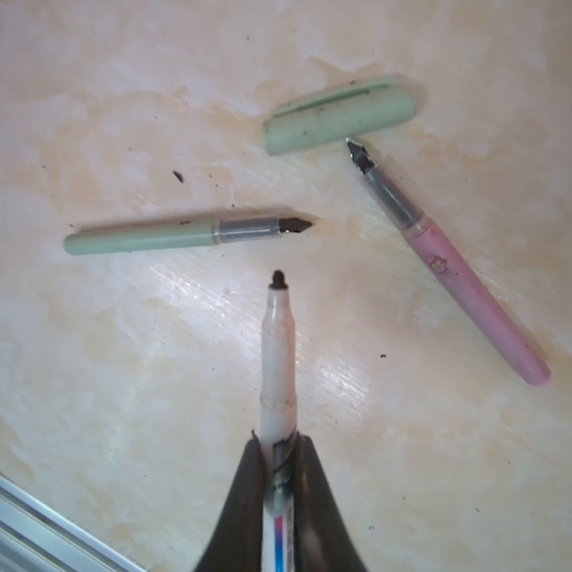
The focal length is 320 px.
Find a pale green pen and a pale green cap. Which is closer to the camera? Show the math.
Pale green pen: at (152, 237), depth ~ 14.9 cm
Pale green cap: at (340, 115), depth ~ 12.2 cm
Compare the depths: 12.2 < 14.9
Closer: pale green cap
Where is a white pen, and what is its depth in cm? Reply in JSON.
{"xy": [278, 346], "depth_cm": 8.0}
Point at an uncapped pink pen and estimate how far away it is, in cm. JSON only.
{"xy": [474, 306], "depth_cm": 13.2}
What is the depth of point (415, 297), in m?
0.142
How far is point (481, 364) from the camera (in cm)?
14.4
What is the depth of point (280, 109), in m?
0.133
